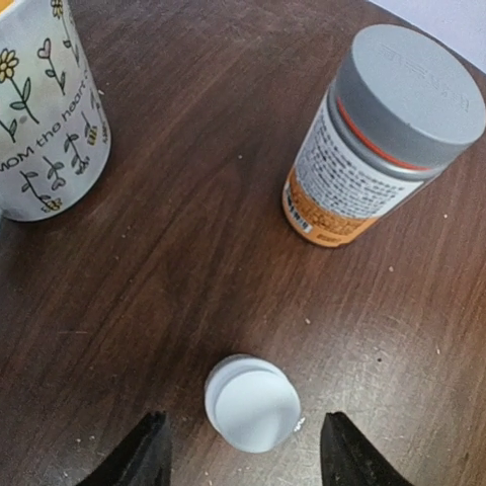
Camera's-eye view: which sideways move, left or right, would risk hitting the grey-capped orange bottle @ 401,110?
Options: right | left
right
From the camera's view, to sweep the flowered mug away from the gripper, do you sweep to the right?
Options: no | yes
no
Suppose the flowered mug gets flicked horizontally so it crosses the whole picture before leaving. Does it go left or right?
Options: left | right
right
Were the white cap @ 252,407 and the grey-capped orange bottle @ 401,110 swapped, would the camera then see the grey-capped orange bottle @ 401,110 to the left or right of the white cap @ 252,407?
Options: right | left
left
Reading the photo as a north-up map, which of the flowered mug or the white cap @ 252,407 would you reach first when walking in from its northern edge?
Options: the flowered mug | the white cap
the flowered mug
